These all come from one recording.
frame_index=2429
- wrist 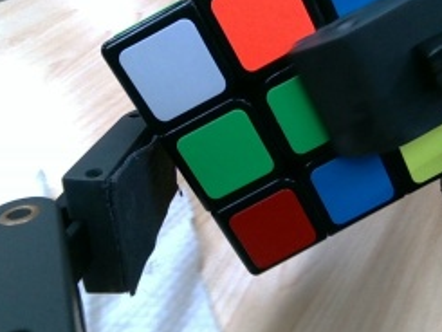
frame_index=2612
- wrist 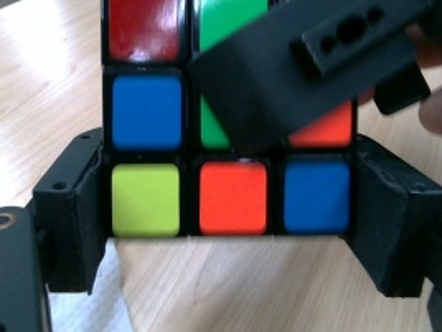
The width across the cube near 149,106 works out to 1.5 cm.
